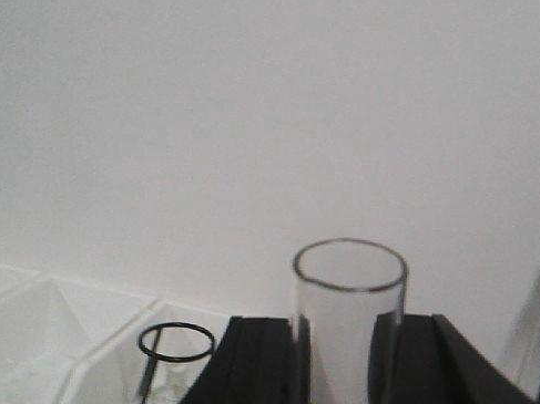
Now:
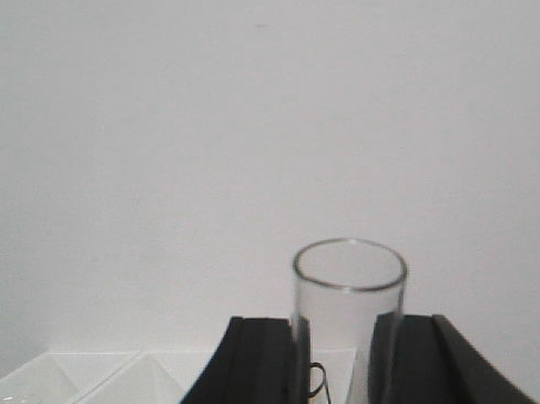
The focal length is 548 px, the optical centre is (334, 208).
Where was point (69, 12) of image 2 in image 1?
out of view
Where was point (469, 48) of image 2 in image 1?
[462, 59]
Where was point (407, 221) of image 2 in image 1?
[352, 216]
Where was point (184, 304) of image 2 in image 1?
[100, 238]
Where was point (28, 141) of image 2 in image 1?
out of view
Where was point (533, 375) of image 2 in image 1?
hidden
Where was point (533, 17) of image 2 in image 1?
[534, 47]
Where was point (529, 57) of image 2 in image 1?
[517, 86]
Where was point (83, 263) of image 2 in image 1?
out of view
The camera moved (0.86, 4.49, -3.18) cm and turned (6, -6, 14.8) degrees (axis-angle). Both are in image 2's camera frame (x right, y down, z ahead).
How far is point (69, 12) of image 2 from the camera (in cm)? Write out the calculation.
In image 1: out of view, so can't triangulate
Depth ≈ 70.8 cm
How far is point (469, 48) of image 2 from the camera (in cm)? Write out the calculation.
In image 1: (462, 59)
Lens distortion: small
Corrected for the turn = (462, 59) rotated by (-6, 6, -14.8) degrees = (484, 81)
Disparity in y = 81 − 48 = 33 px
Pixels from centre = 81 − 208 = -127 px
Depth = (focal length × move down − pixels from centre × move ahead) ÷ disparity = (548 × 4.49 − (-127) × (-3.18)) ÷ 33 = (2460.52 − 403.86) ÷ 33 = 2056.66 ÷ 33 = 62.3 cm
